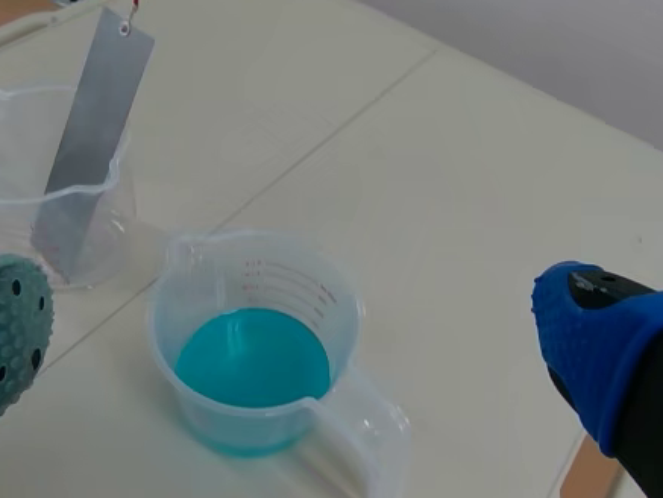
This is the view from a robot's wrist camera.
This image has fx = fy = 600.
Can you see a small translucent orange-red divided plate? no
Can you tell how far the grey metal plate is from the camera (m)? 0.325m
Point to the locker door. I don't see any locker door in this image.
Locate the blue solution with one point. 251,363
